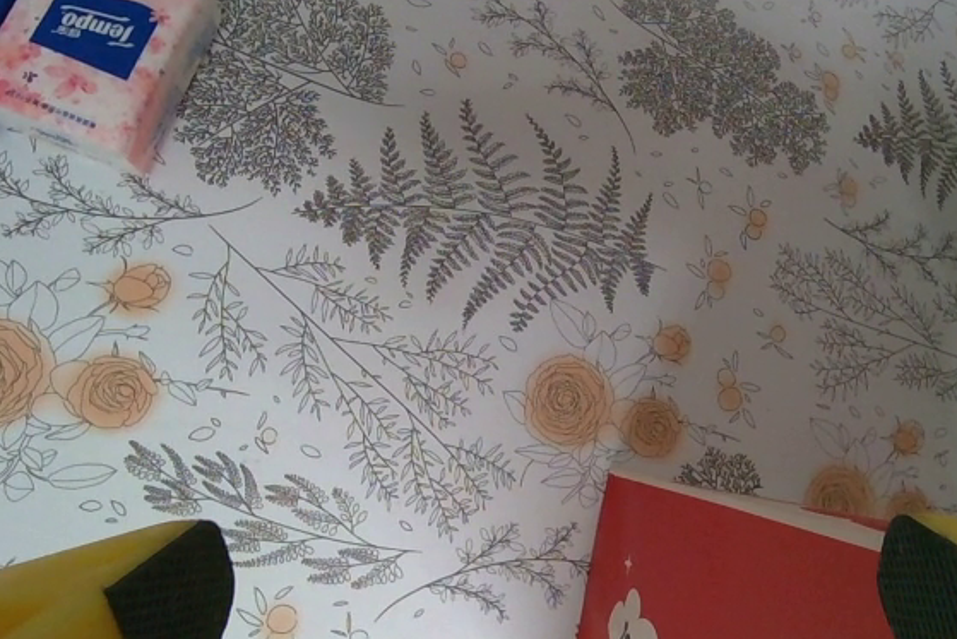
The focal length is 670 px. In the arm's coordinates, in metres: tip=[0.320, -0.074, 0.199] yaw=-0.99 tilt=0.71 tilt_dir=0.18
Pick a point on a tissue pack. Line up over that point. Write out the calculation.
Tissue pack: pixel (106, 38)
Where the gripper would land: (404, 476)
Error right in the image ≈ -0.111 m
Error up in the image ≈ 0.155 m
Image right, in the arm's axes = (cos(yaw), sin(yaw)) = (cos(-0.99), sin(-0.99)) = (0.549, -0.836)
Image up, in the arm's axes = (-sin(yaw), cos(yaw)) = (0.836, 0.549)
Move = error right × image right + error up × image up = -0.111 × (0.549, -0.836) + 0.155 × (0.836, 0.549) = (0.069, 0.178) m
New position = tip + move = (0.320, -0.074) + (0.069, 0.178) = (0.389, 0.104) m
Length of the move = √(0.069² + 0.178²) = 0.191 m
Lined up before the move (within 0.02 m)? 0.191 ≥ 0.02, so no
